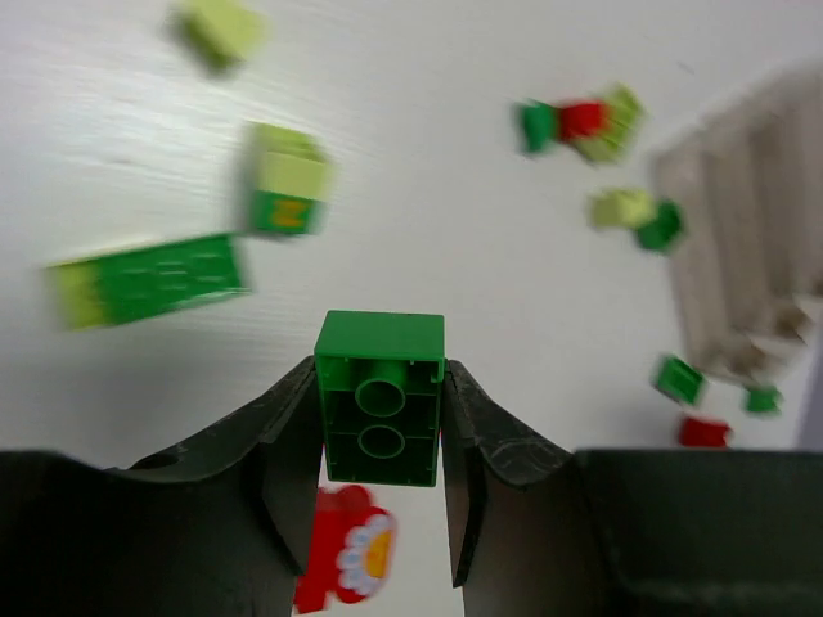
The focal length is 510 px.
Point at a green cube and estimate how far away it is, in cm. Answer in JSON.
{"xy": [378, 360], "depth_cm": 12.7}
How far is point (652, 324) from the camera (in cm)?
47.2
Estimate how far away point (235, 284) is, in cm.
24.6
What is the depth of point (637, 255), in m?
0.445
